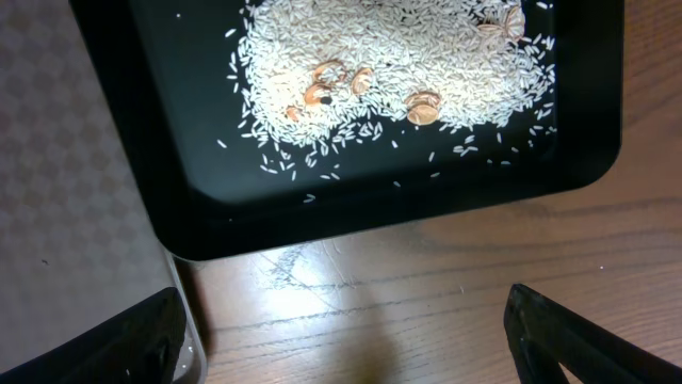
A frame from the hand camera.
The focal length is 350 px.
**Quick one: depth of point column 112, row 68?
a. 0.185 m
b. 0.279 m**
a

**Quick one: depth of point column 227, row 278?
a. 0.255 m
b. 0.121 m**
a

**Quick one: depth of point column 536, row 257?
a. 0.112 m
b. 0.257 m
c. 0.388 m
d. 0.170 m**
b

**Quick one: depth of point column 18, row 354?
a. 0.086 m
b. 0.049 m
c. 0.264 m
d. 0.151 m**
c

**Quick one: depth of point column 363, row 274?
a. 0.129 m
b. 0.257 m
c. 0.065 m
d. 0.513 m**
b

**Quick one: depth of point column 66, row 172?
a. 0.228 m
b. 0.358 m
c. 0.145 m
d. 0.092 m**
a

